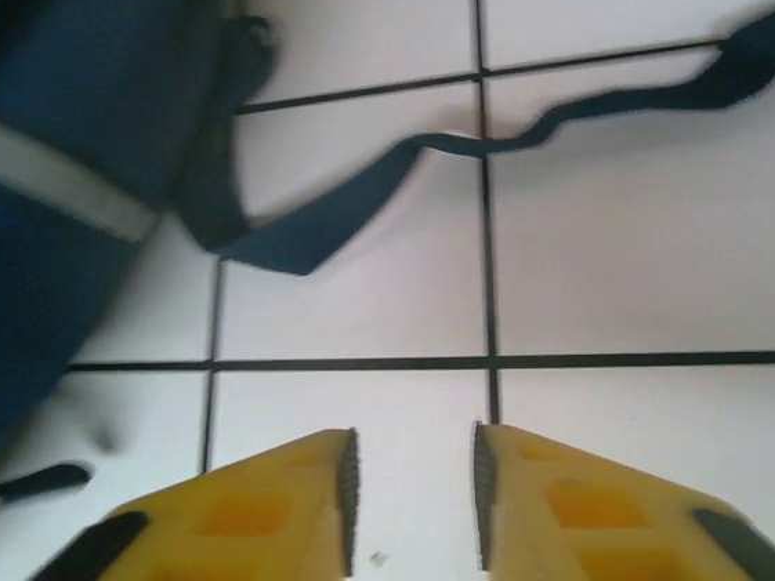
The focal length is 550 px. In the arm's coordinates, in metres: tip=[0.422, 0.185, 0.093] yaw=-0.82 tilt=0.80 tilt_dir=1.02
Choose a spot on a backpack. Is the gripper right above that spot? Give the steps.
Backpack: pixel (108, 73)
Where the gripper would land: (483, 440)
Offset right in the image ≈ -0.080 m
Offset up in the image ≈ 0.092 m
Image right, in the arm's axes = (cos(yaw), sin(yaw)) = (cos(-0.82), sin(-0.82)) = (0.682, -0.731)
Image up, in the arm's axes = (-sin(yaw), cos(yaw)) = (0.731, 0.682)
Move = offset right * image right + offset up * image up = -0.080 * (0.682, -0.731) + 0.092 * (0.731, 0.682) = (0.013, 0.121) m
Target = tip + move = (0.422, 0.185) + (0.013, 0.121) = (0.435, 0.306) m
Length of the move = sqrt(0.013^2 + 0.121^2) = 0.122 m
Lined up (within 0.02 m)? 0.122 >= 0.02, so no
